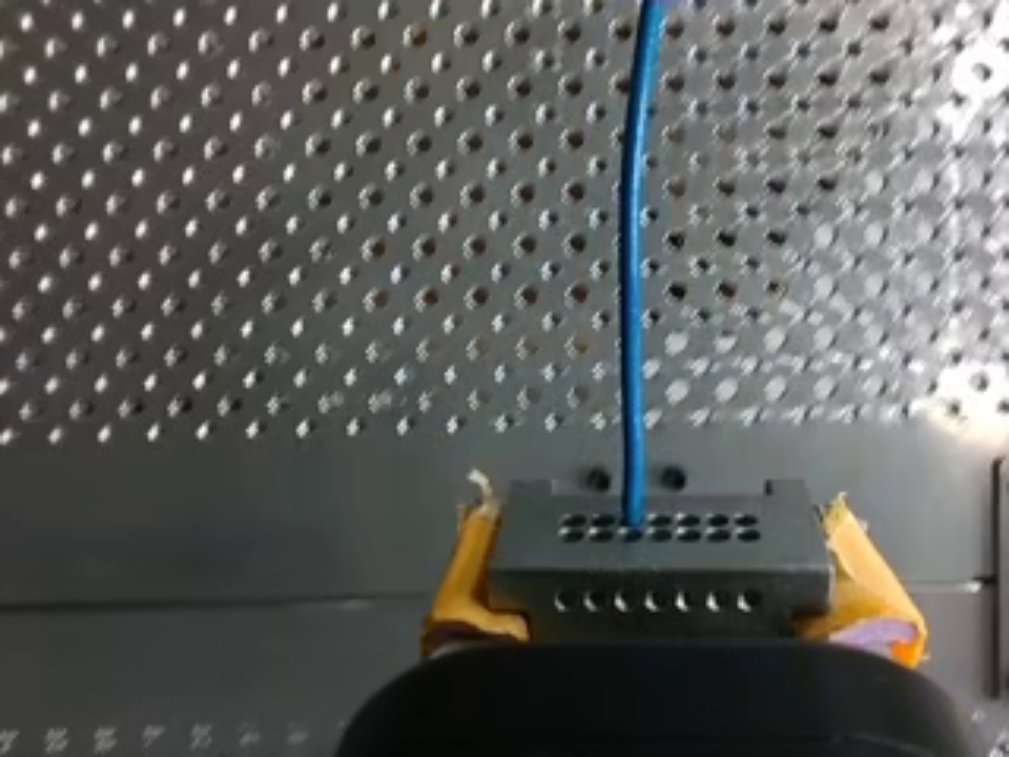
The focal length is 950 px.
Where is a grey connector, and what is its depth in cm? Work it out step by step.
Position in the image: (660, 553)
Edge pixels: (493, 559), (827, 559)
Apparent span = 827 - 493 = 334 px
True span: about 4.3 cm
Distance from the camera = focal length * true span / apparent span = 950 * 4.3 / 334 = 12.2 cm
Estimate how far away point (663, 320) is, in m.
0.379
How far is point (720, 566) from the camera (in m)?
0.121
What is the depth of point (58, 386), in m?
0.383
